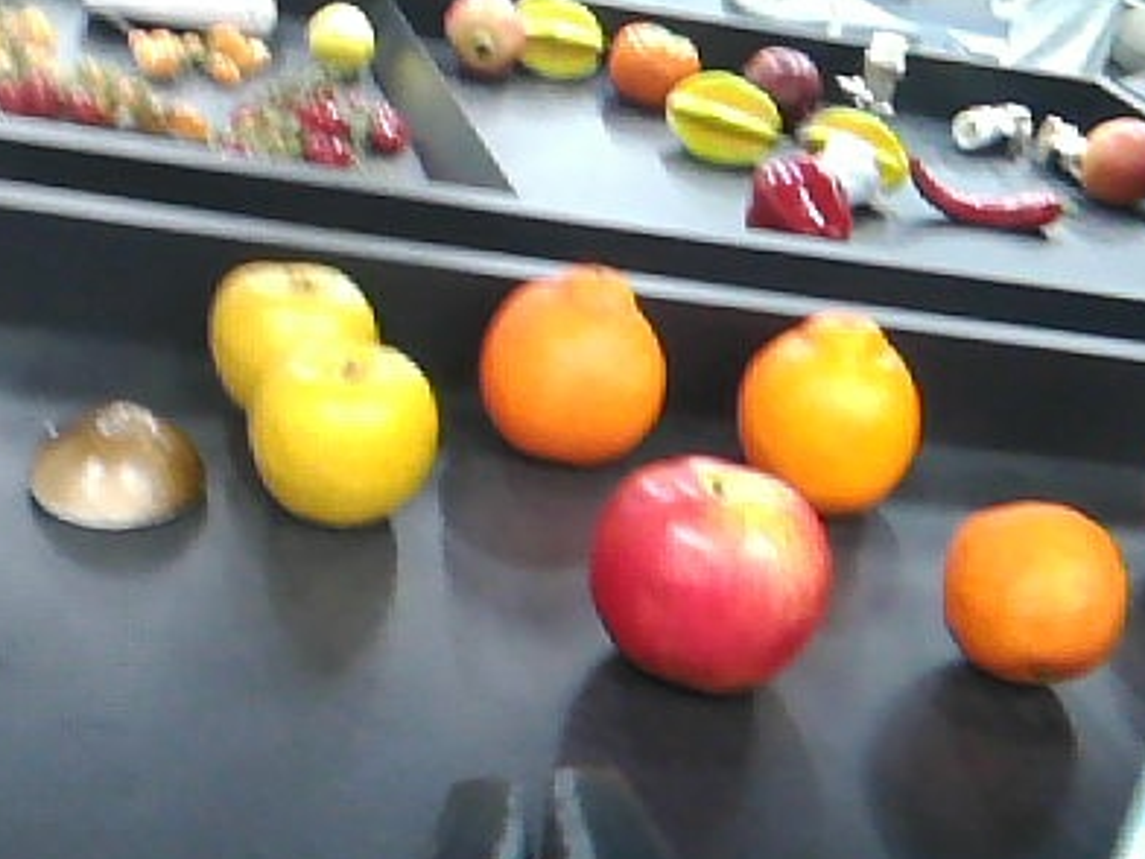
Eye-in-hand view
1. depth of the loose red apple at pixel (714, 568)
54.7 centimetres
2. What width must the gripper clear to close on the loose red apple at pixel (714, 568)?
9.6 centimetres
